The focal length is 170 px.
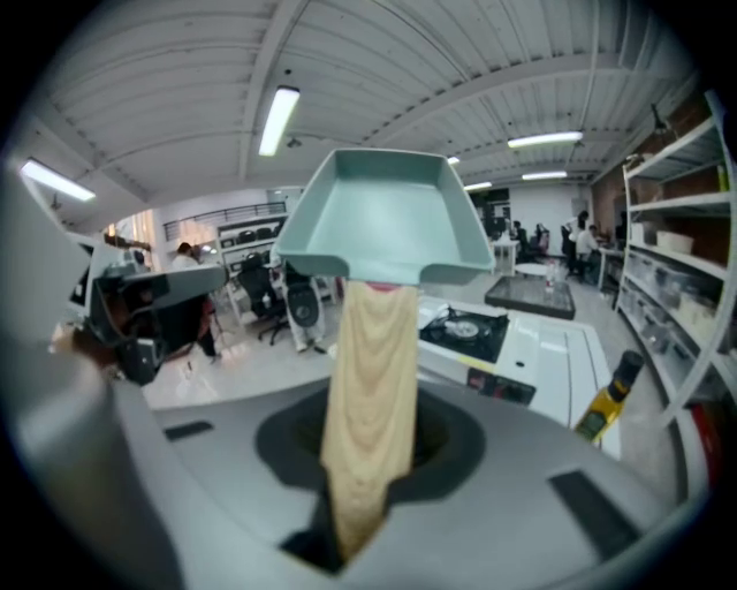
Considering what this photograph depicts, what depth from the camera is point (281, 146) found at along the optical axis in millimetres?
2238

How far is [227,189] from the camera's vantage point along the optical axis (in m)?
2.609

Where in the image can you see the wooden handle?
(372, 392)

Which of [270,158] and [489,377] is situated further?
[270,158]

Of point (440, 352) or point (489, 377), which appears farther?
point (440, 352)

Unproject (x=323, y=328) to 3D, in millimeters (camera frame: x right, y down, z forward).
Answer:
(-675, 521, 2220)

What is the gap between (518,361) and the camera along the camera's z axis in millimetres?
286

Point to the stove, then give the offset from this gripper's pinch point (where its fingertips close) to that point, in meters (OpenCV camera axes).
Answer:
(468,330), offset (0.269, 0.059, 0.333)

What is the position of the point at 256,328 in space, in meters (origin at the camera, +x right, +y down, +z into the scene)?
(-2.116, 0.705, 2.729)

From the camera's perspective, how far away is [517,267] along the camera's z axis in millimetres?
1688

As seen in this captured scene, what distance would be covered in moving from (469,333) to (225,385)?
95.67 inches

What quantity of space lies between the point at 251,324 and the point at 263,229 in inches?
72.05

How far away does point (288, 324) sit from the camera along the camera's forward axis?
2652 mm

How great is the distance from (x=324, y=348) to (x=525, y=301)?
2057mm

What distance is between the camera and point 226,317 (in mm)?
3423

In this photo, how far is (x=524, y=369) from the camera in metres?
0.262

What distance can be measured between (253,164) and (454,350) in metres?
4.125

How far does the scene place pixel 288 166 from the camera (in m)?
3.009

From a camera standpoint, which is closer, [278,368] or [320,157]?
[278,368]
